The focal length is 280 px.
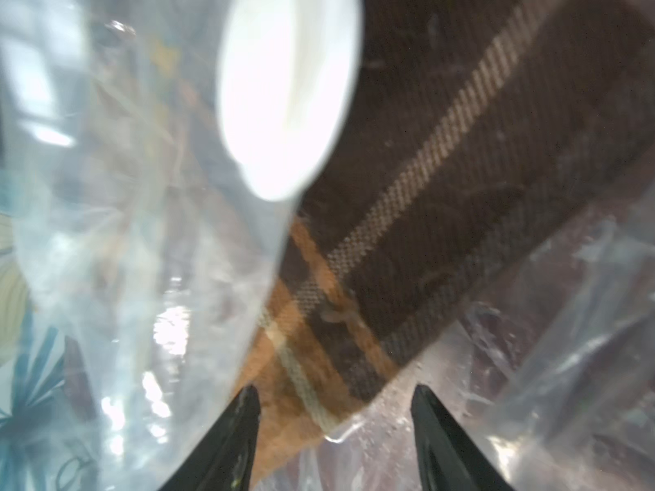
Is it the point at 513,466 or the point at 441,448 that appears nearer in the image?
the point at 441,448

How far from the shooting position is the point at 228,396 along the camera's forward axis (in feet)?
0.607

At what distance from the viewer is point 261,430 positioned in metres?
0.153

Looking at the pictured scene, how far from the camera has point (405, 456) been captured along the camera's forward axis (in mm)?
134

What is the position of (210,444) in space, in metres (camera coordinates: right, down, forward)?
(-0.029, 0.046, 0.069)

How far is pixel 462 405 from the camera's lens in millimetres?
119

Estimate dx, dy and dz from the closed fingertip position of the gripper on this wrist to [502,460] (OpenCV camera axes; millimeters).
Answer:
(68, 31, 15)

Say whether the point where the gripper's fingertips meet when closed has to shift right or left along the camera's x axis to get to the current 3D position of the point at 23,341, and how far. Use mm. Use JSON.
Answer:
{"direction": "left", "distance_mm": 531}

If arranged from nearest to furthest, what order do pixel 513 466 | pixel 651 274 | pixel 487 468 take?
pixel 487 468, pixel 651 274, pixel 513 466

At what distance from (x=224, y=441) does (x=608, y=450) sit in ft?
0.410

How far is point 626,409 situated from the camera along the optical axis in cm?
9.0

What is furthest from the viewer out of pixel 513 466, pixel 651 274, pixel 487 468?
pixel 513 466

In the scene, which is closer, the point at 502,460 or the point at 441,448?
the point at 441,448

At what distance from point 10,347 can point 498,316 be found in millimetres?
723

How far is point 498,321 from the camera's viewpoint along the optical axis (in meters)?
0.111

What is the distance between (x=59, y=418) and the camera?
0.500 m

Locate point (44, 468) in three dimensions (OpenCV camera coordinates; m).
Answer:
(-0.523, 0.384, 0.524)

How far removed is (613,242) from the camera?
0.298 ft

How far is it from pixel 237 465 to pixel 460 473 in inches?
2.33

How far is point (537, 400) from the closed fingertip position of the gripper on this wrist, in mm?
78

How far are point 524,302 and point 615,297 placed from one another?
0.083 feet

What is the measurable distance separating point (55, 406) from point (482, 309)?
732 mm

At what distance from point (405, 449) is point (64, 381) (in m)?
0.637

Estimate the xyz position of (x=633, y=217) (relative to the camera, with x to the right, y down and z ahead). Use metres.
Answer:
(0.100, -0.009, 0.088)

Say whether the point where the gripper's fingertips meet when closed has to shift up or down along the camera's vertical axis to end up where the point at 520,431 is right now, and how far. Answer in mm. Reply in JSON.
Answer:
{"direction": "down", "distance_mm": 18}

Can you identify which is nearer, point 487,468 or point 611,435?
point 487,468

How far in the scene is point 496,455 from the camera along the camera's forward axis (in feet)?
0.367
